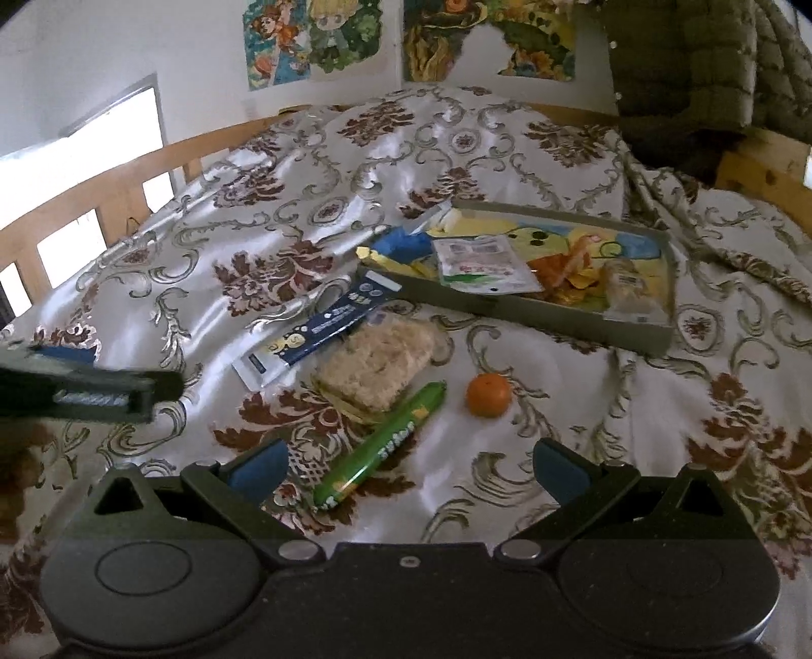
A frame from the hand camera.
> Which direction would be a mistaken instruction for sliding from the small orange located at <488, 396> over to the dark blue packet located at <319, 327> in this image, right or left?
right
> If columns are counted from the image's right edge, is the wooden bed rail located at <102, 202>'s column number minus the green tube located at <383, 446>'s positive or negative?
positive
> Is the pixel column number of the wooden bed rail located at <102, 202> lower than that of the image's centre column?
yes
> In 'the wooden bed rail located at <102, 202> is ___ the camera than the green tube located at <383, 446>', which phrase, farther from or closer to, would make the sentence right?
farther from
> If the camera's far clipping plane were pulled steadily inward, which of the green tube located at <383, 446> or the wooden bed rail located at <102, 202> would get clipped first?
the wooden bed rail
